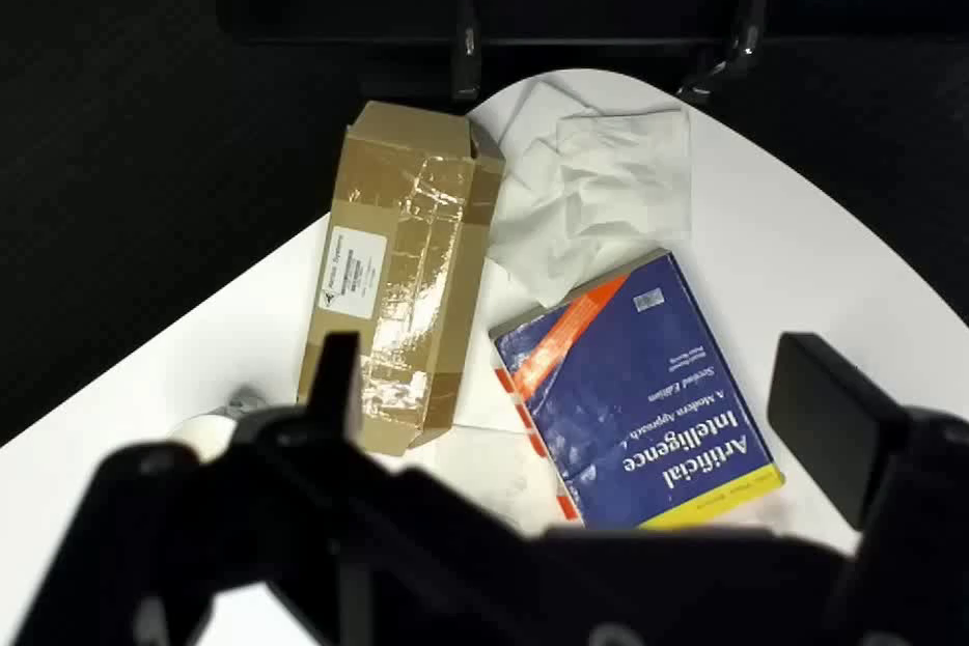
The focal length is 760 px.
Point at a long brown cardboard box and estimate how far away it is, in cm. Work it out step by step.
Pixel: (421, 165)
Edge pixels: (320, 264), (476, 295)
Span in the image = sqrt((476 - 320)^2 + (295 - 264)^2) = 159 px
Physical span ≈ 14.6 cm
Depth = focal length * physical span / span in the image = 760 * 14.6 / 159 = 69.8 cm
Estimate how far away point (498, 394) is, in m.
0.747
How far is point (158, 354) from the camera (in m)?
0.739
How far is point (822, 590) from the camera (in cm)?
8.6
